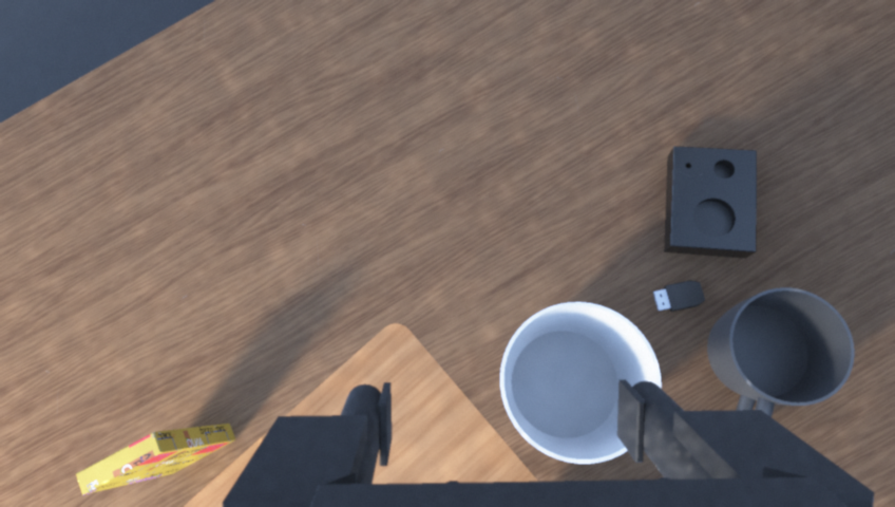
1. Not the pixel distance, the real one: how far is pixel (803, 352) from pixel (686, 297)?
Roughly 3 inches.
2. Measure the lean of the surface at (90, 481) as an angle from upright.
Roughly 90 degrees.
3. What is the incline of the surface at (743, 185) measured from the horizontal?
Roughly 0 degrees.
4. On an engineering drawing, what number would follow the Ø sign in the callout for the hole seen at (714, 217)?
Roughly 1 inch.
